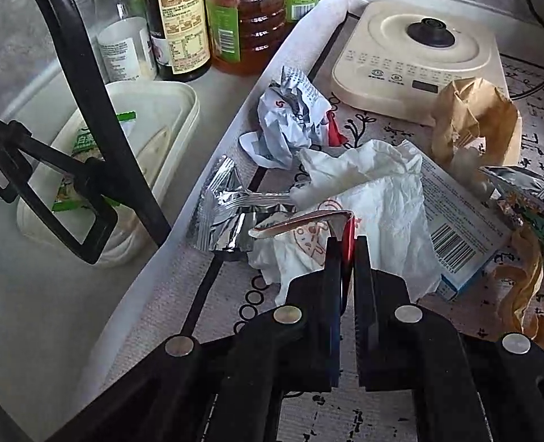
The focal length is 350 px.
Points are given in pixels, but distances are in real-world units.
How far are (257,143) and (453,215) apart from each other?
0.486ft

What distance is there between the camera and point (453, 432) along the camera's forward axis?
4.6 centimetres

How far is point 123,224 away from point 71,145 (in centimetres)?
11.8

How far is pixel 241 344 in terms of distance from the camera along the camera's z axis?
0.076 meters

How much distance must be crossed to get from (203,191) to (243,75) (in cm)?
17.2

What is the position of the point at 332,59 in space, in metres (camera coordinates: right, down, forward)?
(0.061, -0.173, 0.342)

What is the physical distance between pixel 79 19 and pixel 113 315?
149mm

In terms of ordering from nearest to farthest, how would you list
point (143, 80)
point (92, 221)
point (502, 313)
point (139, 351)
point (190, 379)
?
point (190, 379) → point (502, 313) → point (139, 351) → point (92, 221) → point (143, 80)

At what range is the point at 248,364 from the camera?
0.070 m

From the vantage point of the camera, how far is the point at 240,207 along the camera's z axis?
21.4cm

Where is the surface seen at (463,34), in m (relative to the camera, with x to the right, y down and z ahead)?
(0.221, -0.217, 0.323)

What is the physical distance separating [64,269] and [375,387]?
0.765 feet

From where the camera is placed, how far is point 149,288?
0.639ft

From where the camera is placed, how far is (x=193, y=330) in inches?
7.96

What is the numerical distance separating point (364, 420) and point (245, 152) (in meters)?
0.200

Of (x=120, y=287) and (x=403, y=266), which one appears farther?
(x=120, y=287)

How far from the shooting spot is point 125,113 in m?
0.294

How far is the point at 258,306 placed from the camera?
20.7 cm

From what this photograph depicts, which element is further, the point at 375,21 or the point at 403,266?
the point at 375,21

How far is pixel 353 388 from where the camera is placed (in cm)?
17.6

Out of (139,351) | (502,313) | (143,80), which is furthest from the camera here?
(143,80)

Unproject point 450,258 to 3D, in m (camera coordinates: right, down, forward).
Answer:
(0.104, 0.026, 0.188)

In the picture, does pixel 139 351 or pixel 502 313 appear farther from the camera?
pixel 139 351
